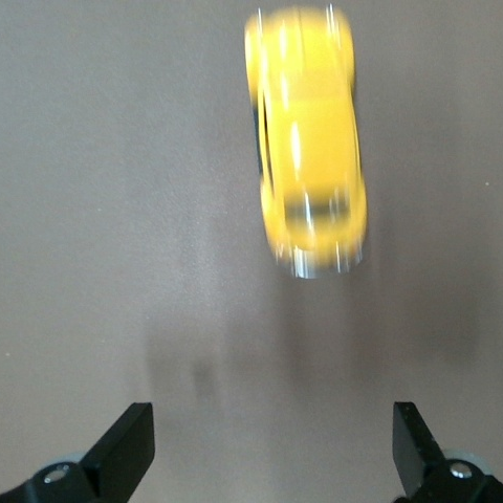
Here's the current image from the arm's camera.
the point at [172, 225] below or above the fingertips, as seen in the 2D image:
above
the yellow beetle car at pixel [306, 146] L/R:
right
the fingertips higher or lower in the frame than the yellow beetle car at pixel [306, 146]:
lower
